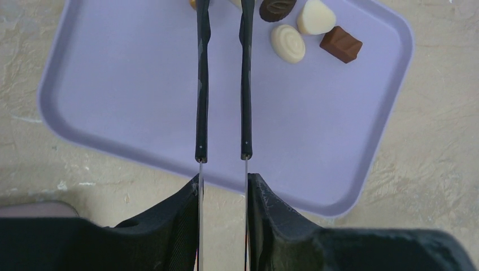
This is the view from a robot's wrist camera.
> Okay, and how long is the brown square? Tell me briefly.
3.6 centimeters or so.
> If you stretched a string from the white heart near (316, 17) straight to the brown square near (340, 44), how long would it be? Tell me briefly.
Somewhere around 3.6 centimeters.
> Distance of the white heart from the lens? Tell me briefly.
Maybe 21.8 centimeters.
